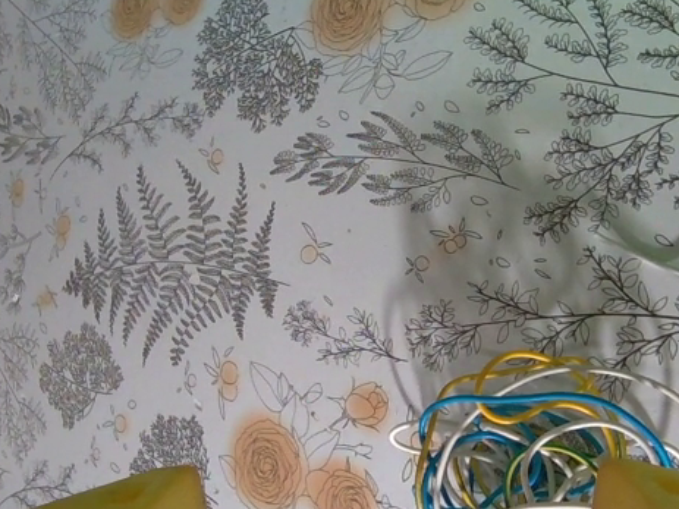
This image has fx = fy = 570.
### Depth-wise, which is further back, point <286, 326> or point <76, 145>?
point <76, 145>

### quick q: point <320, 431> under 30 cm from the cam?
yes

### Compute the depth of point <616, 103> in camera coordinates.
17 cm

